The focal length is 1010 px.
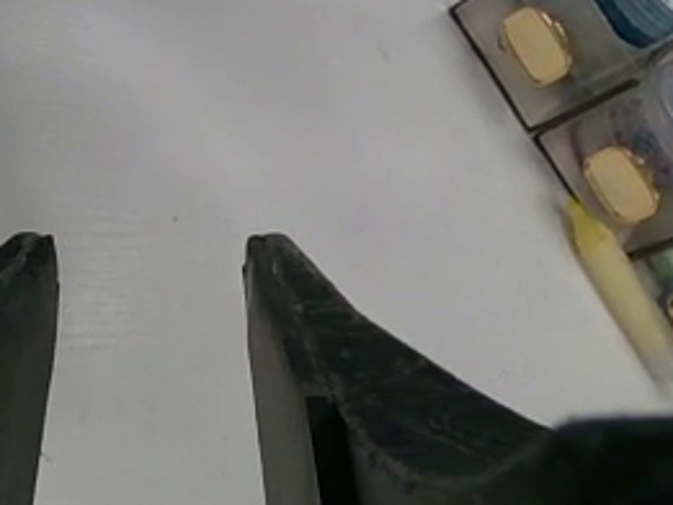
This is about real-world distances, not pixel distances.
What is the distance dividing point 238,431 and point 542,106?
26.7 cm

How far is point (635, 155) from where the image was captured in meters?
0.51

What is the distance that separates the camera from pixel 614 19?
1.786 feet

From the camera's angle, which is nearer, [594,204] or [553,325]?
[553,325]

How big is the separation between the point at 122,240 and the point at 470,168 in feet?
0.69

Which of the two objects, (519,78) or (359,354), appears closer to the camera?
(359,354)

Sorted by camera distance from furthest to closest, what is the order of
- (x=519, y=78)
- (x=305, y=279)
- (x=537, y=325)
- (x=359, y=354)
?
1. (x=519, y=78)
2. (x=537, y=325)
3. (x=305, y=279)
4. (x=359, y=354)

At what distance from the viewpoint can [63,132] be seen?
1.084 ft

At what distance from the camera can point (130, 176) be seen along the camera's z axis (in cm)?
34.5

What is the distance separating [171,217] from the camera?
1.155ft

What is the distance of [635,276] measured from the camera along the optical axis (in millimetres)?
533

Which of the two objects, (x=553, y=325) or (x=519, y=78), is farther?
(x=519, y=78)

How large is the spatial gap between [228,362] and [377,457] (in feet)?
0.94

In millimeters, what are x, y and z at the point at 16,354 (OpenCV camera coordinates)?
(-37, 12, 116)

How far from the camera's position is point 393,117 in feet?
1.52

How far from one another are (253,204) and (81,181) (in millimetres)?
76

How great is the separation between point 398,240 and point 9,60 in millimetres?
184

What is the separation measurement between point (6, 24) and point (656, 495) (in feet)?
1.08

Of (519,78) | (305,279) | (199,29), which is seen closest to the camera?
(305,279)

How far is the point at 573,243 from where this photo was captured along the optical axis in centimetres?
53.0

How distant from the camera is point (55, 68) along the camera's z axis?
1.108 ft

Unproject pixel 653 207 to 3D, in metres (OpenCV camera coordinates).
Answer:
(0.150, -0.023, 0.509)

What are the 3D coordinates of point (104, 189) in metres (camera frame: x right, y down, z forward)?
(-0.079, -0.021, 0.336)
